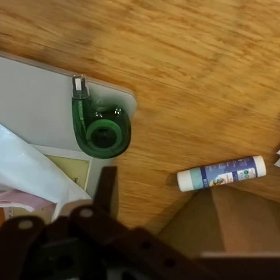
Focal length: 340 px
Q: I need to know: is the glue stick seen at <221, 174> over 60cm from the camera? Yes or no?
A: No.
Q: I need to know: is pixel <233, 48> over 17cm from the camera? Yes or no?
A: Yes.
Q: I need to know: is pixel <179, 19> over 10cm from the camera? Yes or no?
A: Yes.
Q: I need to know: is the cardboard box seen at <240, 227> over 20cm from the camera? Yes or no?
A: Yes.
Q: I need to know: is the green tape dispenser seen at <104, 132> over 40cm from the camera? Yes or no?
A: No.
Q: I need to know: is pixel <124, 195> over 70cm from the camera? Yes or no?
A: No.
